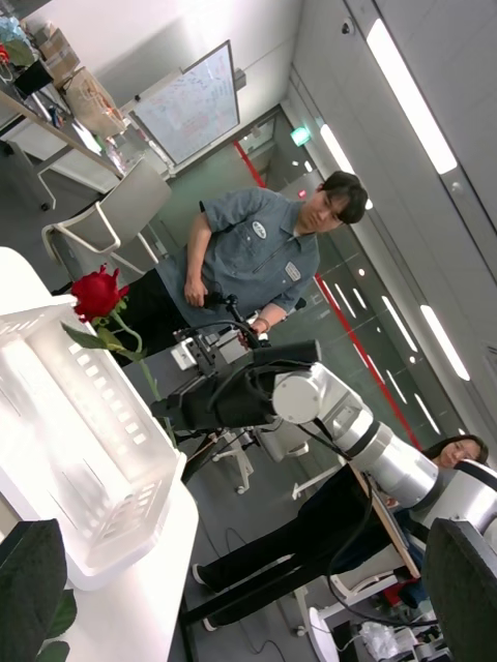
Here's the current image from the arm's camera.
Question: Depth-wise, the point at (227, 570) or the point at (249, 253): which comes first?
Answer: The point at (249, 253)

Question: Depth-wise, the point at (347, 47) or the point at (247, 371): which comes first?
Answer: The point at (247, 371)

Question: Depth-wise, the point at (323, 12) or the point at (165, 193): which comes first?
Answer: The point at (165, 193)

